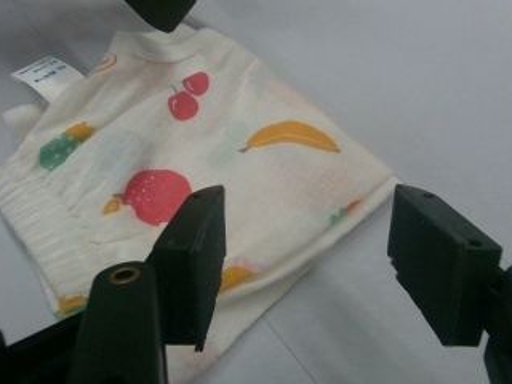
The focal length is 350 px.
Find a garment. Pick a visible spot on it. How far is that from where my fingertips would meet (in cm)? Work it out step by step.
Where the fingertips would meet: pixel (303, 211), depth ≈ 11.2 cm
Garment: pixel (181, 120), depth ≈ 18.3 cm
Forward = object depth - fingertip depth = 18.3 - 11.2 = 7.1 cm
Right of the fingertips ≈ -5.8 cm
Down from the fingertips ≈ -4.4 cm
Total distance = √(forward² + right² + down²) = √(7.1² + (-5.8)² + (-4.4)²) = 10.2 cm
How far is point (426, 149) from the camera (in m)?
0.182
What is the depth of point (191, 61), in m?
0.197
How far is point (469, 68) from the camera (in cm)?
21.4
